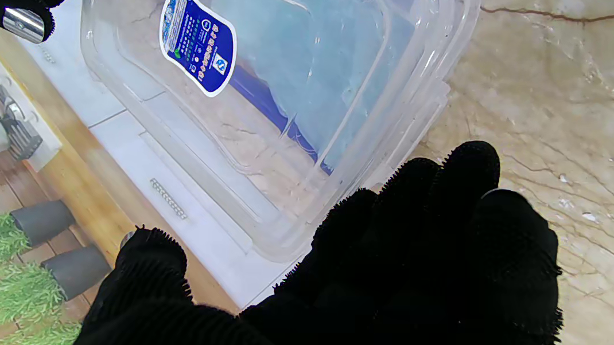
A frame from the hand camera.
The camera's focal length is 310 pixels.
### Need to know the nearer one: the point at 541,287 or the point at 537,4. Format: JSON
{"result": "point at 541,287"}

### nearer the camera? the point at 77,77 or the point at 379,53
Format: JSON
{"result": "point at 379,53"}

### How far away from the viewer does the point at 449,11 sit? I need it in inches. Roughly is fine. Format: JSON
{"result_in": 7}

